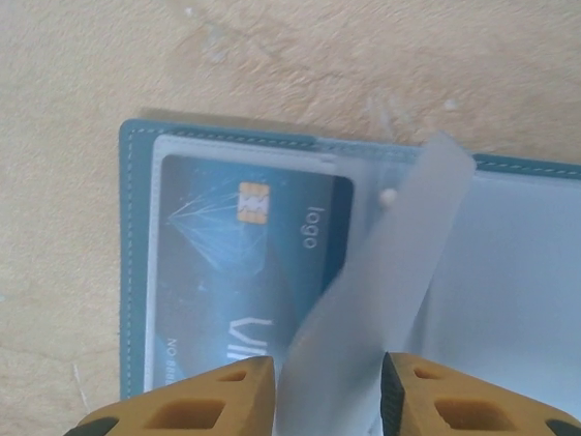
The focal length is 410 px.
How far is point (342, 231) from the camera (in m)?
0.112
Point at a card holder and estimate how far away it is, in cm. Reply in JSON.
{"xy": [545, 286], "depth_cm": 11.1}
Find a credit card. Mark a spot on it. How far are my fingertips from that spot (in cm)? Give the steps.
Where the fingertips would meet: pixel (331, 373), depth: about 9.4 cm
Credit card: pixel (251, 236), depth: about 11.6 cm
Ahead = object depth - fingertip depth = 11.6 - 9.4 = 2.2 cm
Right of the fingertips: about -2.2 cm
Down from the fingertips: about -3.1 cm
Distance = sqrt(ahead^2 + right^2 + down^2) = sqrt(2.2^2 + (-2.2)^2 + (-3.1)^2) = 4.4 cm
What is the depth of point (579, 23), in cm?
10.5
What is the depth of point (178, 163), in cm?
11.7
